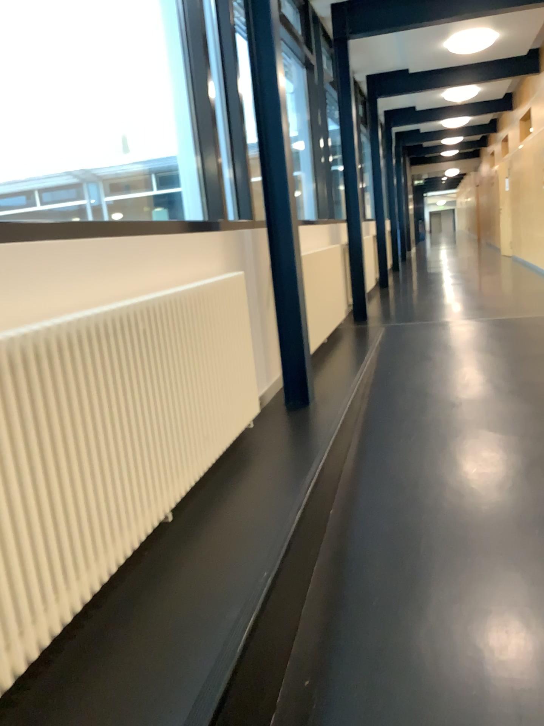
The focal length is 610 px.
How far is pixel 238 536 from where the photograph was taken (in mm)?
2092

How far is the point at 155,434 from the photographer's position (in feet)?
6.80

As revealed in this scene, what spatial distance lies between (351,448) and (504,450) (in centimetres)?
80

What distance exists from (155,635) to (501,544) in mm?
1476

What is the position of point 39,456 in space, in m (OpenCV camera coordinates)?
(-0.55, 0.24, 1.46)

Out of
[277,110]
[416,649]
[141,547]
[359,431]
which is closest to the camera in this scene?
[416,649]

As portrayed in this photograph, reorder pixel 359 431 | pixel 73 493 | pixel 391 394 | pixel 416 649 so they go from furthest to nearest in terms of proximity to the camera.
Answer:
pixel 391 394
pixel 359 431
pixel 416 649
pixel 73 493

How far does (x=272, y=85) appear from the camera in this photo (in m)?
3.28

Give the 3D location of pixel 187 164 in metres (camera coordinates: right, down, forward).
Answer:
(-0.44, -1.00, 3.19)

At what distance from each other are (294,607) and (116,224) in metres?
1.40

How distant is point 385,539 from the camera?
2.57 m

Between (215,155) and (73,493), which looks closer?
(73,493)

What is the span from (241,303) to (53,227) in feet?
4.37

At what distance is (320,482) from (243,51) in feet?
8.26

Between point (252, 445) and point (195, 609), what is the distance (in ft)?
4.48

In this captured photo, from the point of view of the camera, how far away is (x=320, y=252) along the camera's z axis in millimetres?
4969

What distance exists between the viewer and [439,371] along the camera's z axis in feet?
14.8

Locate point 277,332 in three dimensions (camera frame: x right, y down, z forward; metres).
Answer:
(0.04, -0.14, 3.59)

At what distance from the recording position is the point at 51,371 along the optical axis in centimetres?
153

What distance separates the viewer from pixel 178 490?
2.24 metres

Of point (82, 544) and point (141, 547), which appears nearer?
point (82, 544)

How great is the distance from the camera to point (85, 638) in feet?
5.29

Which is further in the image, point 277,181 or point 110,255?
point 277,181
